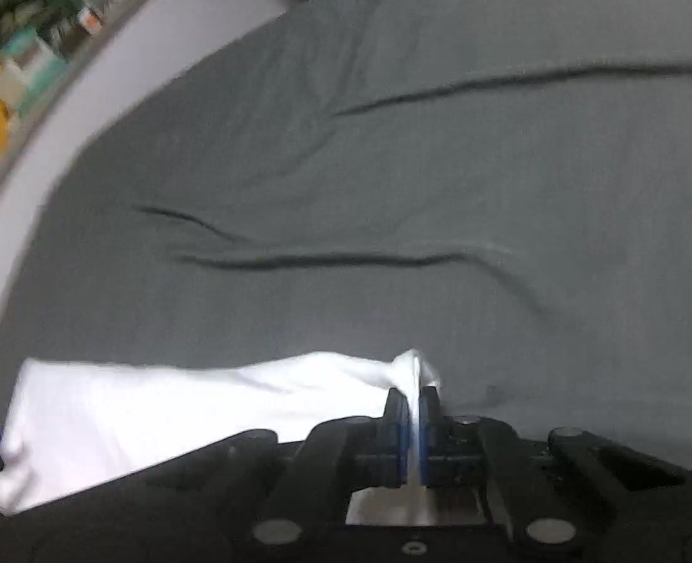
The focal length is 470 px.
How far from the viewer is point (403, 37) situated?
12.74 inches

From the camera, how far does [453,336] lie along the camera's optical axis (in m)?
0.185

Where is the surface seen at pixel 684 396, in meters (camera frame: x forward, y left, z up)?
(0.122, -0.111, -0.039)

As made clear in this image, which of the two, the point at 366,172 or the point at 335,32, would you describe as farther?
the point at 335,32

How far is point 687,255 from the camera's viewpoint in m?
0.142

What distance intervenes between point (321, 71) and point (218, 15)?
1.124 meters

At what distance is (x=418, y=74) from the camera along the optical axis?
0.938 ft

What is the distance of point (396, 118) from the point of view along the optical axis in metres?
0.274

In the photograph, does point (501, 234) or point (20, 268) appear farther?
point (20, 268)

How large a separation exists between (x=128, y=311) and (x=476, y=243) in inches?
11.12

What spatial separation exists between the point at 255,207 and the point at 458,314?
17.2 centimetres

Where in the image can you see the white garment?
(168, 411)

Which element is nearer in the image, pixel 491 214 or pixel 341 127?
pixel 491 214

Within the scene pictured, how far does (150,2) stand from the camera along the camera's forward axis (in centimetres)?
99.6

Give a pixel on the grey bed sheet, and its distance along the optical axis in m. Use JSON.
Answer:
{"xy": [531, 167], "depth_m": 0.203}

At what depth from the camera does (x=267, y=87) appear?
0.407 meters

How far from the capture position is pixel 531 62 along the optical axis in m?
0.237

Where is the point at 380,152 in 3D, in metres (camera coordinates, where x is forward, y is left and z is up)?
(0.266, -0.019, 0.075)

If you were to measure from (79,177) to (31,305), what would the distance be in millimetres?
258
